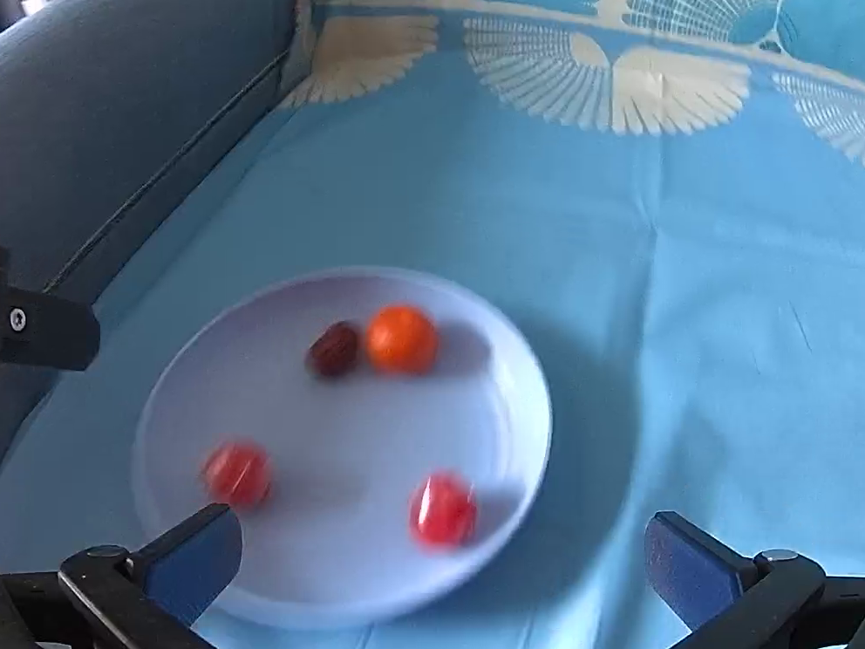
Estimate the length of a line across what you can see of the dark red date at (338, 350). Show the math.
True size ≈ 3.2 cm
Opposite edges: (315, 375), (358, 331)
Size in the image = sqrt((358 - 315)^2 + (375 - 331)^2) = 62 px
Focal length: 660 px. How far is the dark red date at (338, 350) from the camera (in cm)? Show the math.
Distance from the camera = focal length * true size / size in the image = 660 * 3.2 / 62 = 34.1 cm
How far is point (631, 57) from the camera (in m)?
0.531
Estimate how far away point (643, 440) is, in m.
0.301
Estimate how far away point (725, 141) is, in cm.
45.6
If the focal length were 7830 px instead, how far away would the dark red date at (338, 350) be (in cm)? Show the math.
Distance from the camera = focal length * true size / size in the image = 7830 * 3.2 / 62 = 404.1 cm
